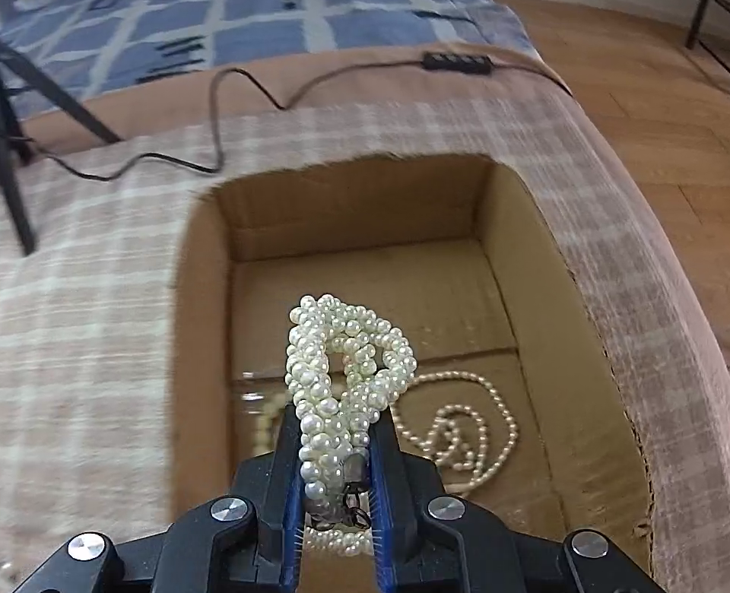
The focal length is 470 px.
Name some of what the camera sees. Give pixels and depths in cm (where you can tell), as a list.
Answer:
- long pearl necklace (461, 425)
- open cardboard box (202, 326): 21.1 cm

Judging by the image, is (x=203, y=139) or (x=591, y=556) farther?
(x=203, y=139)

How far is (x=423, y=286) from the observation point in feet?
0.862

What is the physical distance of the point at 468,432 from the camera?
0.714ft

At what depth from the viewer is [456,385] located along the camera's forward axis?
0.231 meters

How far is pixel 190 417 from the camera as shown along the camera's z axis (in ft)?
0.583

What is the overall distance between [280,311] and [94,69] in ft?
1.595

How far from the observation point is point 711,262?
695 mm

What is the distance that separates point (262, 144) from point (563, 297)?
0.253 m

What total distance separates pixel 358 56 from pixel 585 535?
1.479 ft

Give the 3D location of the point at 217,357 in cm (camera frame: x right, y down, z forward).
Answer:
(-7.2, 3.0, 22.2)

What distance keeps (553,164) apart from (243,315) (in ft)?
0.818

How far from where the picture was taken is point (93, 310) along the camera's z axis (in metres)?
0.263

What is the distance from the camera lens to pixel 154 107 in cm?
38.4

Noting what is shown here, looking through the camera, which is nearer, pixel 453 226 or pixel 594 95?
pixel 453 226

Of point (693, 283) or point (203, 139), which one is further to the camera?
point (693, 283)

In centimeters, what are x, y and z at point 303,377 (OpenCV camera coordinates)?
(-1.6, 2.1, 11.9)

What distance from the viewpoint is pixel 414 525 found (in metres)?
0.074
